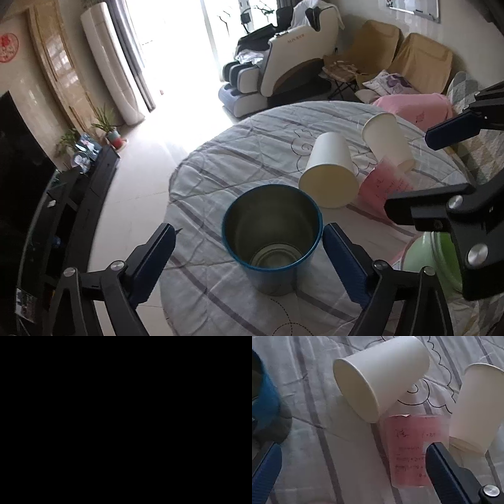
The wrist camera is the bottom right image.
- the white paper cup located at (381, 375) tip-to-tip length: 10.0 cm
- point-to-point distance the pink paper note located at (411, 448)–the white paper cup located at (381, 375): 7.0 cm
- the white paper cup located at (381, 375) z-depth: 20.4 cm
